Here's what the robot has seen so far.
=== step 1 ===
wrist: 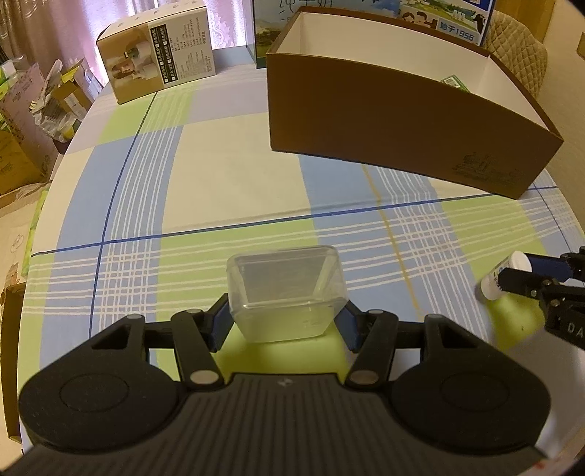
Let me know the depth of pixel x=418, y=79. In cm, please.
19.0
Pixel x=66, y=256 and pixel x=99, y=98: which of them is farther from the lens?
pixel x=99, y=98
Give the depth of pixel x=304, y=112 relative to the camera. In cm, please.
25.1
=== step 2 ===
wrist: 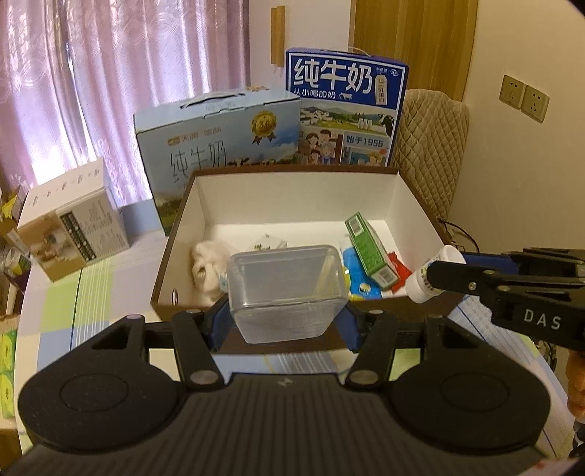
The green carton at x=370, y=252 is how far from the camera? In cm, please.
37.0
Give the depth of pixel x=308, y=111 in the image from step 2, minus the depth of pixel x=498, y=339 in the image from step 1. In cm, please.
31.2
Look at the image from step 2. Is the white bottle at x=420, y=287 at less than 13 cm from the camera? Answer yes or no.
No
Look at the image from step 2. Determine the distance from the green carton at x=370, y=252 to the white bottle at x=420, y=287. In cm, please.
18.3
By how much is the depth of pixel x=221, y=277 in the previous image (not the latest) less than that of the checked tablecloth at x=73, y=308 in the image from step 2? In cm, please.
11.2
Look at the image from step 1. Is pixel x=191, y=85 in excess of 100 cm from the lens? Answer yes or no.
No
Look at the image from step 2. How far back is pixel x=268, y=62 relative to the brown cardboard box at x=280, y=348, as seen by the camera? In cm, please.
60.7
